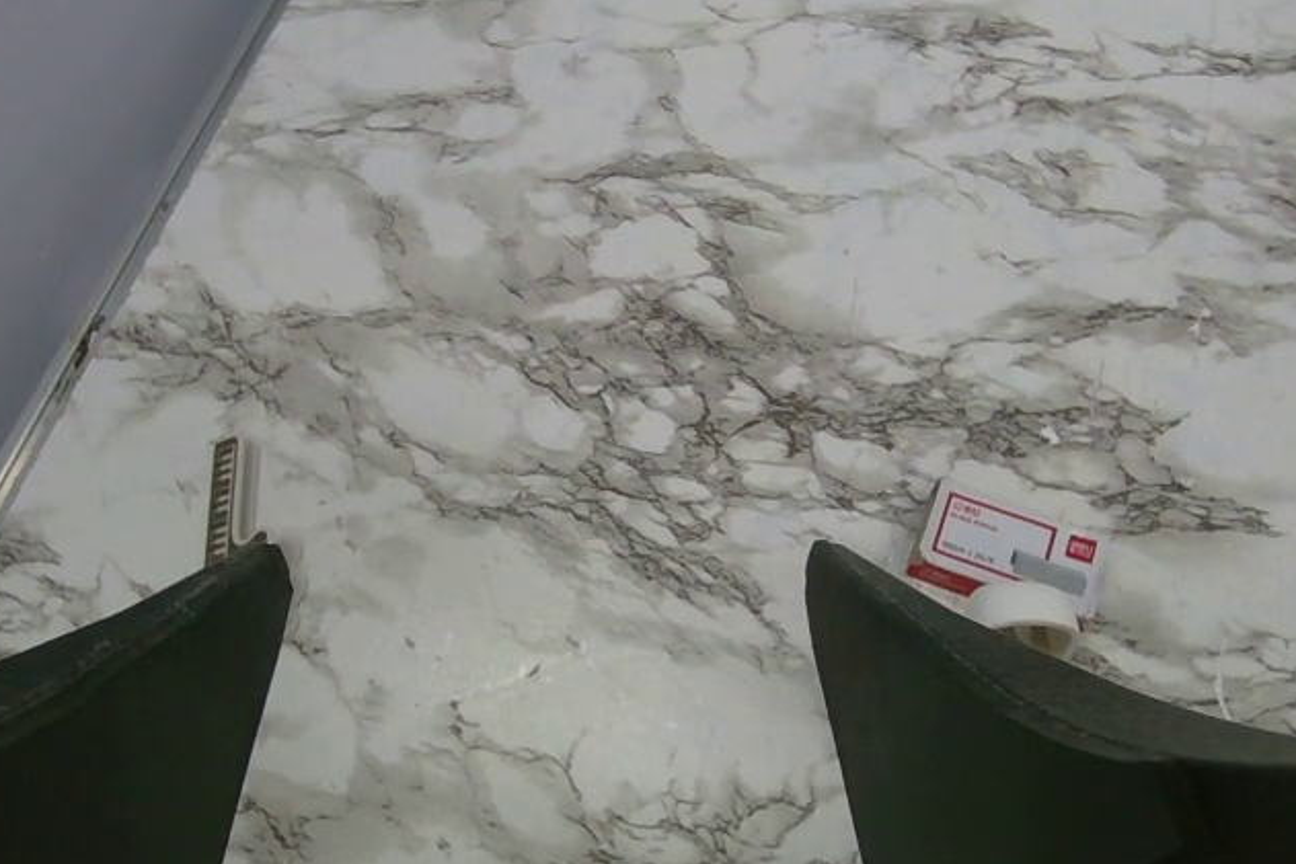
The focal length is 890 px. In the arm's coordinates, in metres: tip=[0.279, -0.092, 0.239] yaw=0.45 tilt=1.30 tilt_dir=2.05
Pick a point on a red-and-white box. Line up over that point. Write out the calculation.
Red-and-white box: pixel (980, 528)
Where the gripper would land: (629, 733)
Gap right in the picture ≈ 0.143 m
Gap up in the picture ≈ 0.073 m
Picture right, in the arm's axes = (cos(yaw), sin(yaw)) = (cos(0.45), sin(0.45)) = (0.900, 0.435)
Picture up, in the arm's axes = (-sin(yaw), cos(yaw)) = (-0.435, 0.900)
Move = gap right × picture right + gap up × picture up = 0.143 × (0.900, 0.435) + 0.073 × (-0.435, 0.900) = (0.097, 0.128) m
New position = tip + move = (0.279, -0.092) + (0.097, 0.128) = (0.376, 0.036) m
Length of the move = √(0.097² + 0.128²) = 0.161 m
Already lined up (within 0.02 m)? 0.161 ≥ 0.02, so no
